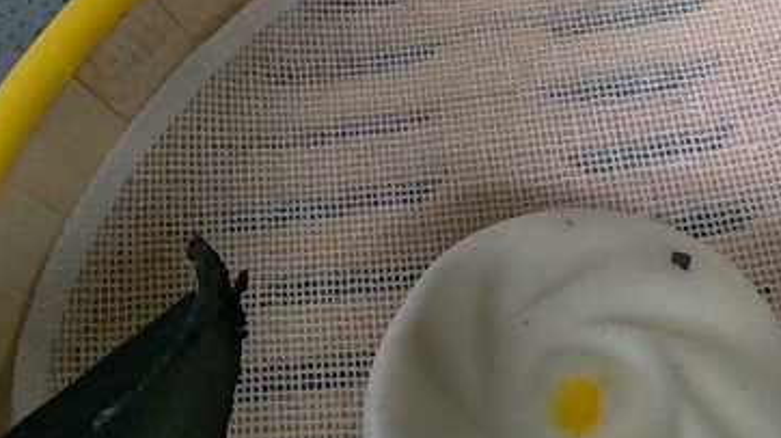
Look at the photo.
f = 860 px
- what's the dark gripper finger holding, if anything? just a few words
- nothing that i can see
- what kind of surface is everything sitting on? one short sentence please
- it's a woven mesh liner inside a round wooden rim, like a steamer basket.
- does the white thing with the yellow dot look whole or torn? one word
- whole
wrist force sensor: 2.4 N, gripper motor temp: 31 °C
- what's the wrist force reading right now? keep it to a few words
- 2.4 N
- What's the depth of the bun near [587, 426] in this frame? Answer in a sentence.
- The camera is 95 mm from the bun near [587, 426].
